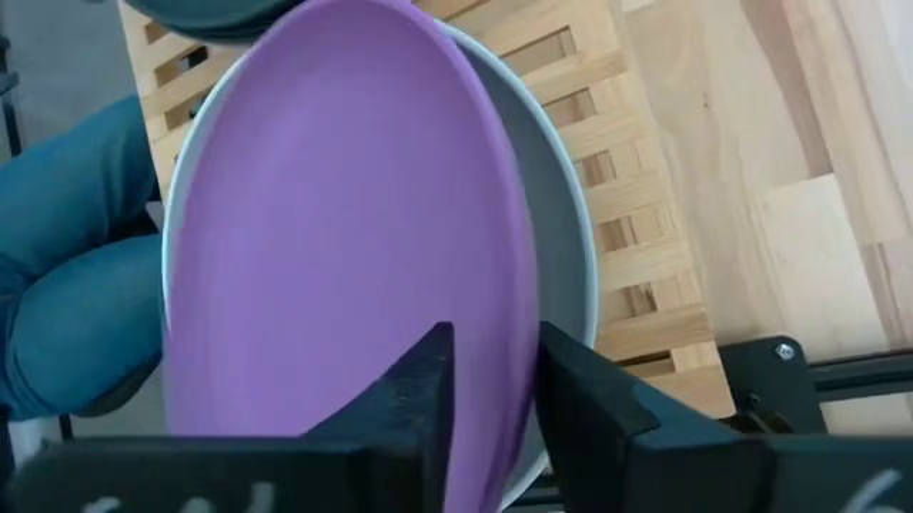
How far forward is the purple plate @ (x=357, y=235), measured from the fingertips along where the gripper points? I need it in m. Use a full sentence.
Depth-wise, along the approach, the purple plate @ (x=357, y=235) lies in front of the fingers by 0.058 m.

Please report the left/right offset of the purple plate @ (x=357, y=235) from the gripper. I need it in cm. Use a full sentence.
The left-right offset of the purple plate @ (x=357, y=235) with respect to the end effector is 4.4 cm left.

